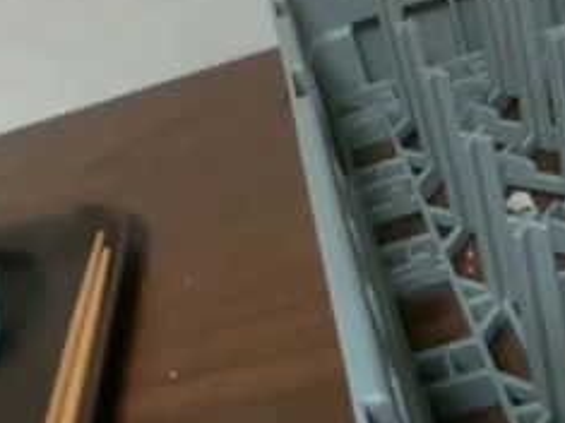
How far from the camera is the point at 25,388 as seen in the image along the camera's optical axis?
374 millimetres

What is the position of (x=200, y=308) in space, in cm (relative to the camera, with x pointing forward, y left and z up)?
(38.6, 4.0, -4.7)

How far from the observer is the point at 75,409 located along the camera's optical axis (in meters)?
0.345

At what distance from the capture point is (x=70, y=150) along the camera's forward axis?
573 mm

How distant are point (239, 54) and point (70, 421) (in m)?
0.352

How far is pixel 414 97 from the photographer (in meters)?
0.414

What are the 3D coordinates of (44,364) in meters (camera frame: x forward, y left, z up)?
(0.384, 0.115, -0.073)

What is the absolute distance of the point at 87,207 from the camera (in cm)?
48.7

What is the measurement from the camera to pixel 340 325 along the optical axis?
0.667ft

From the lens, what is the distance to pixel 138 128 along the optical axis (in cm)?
56.9

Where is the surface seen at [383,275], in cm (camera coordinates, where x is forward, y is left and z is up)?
(32.5, -4.2, -2.6)

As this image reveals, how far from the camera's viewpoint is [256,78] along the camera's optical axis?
577 mm

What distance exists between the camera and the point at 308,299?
36.9cm

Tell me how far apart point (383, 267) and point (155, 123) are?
27.5 centimetres

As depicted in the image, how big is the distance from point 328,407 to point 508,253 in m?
0.093

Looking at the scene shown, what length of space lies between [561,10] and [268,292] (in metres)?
0.240
